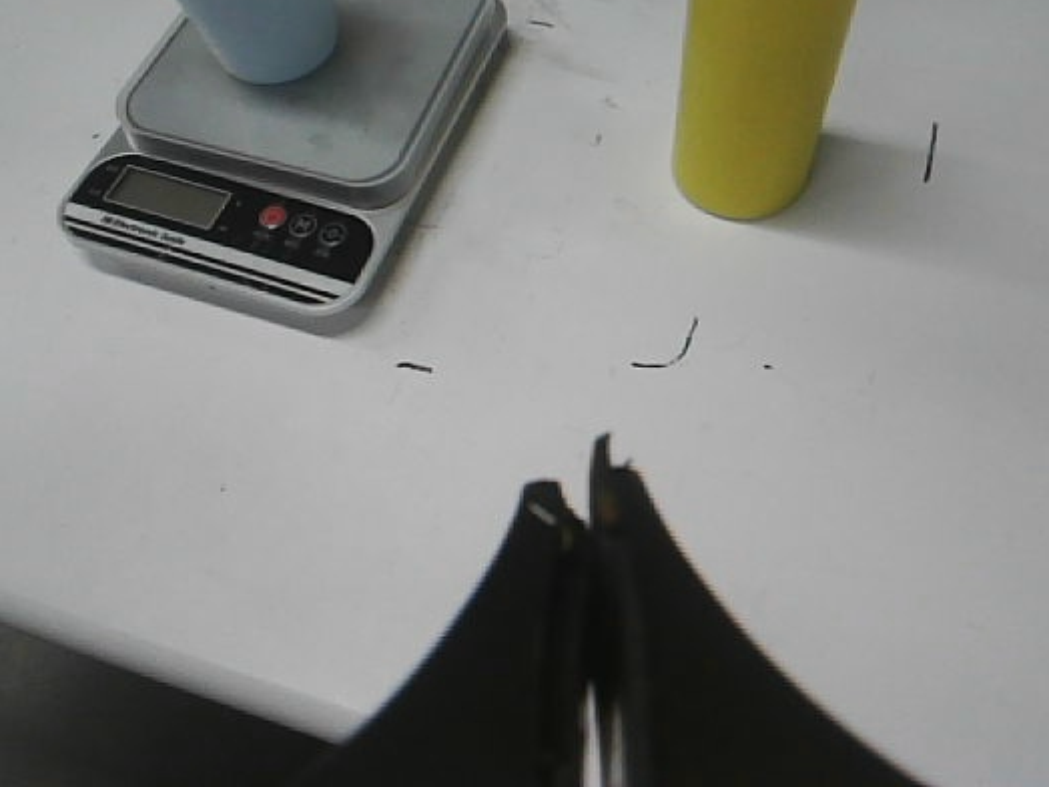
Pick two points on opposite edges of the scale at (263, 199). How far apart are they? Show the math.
True span ~ 15.0 cm
Opposite edges: (157, 48), (425, 194)
Apparent span = sqrt((425 - 157)**2 + (194 - 48)**2) = 305 px
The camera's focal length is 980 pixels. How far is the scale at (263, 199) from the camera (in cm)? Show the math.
Distance from the camera = focal length * true span / apparent span = 980 * 15.0 / 305 = 48.2 cm
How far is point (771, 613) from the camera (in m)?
0.36
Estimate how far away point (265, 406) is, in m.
0.41
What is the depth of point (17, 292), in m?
0.44
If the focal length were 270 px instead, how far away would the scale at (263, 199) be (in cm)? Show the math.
Distance from the camera = focal length * true span / apparent span = 270 * 15.0 / 305 = 13.3 cm
